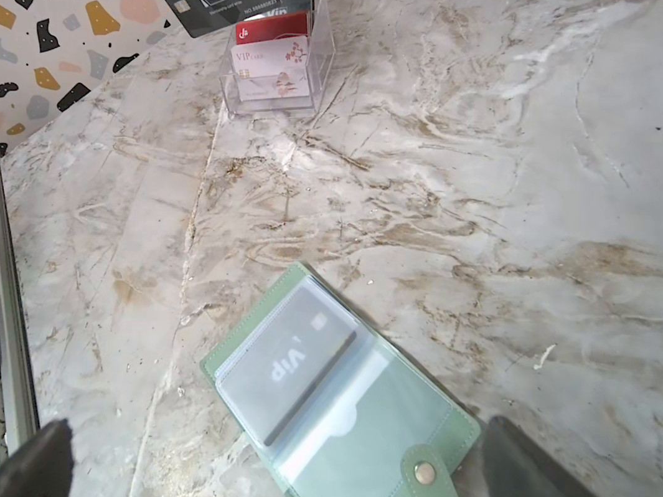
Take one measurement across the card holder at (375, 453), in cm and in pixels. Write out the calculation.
Actual span ≈ 10.4 cm
Edge pixels: (283, 491), (408, 357)
Span in pixels = √((408 − 283)² + (491 − 357)²) = 183 px
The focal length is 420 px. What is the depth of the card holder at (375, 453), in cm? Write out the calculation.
Depth = focal length × actual span / span in pixels = 420 × 10.4 / 183 = 23.9 cm
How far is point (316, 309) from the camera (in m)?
0.289
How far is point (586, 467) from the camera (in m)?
0.209
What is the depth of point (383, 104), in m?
0.398
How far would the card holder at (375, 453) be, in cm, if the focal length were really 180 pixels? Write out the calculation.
Depth = focal length × actual span / span in pixels = 180 × 10.4 / 183 = 10.2 cm
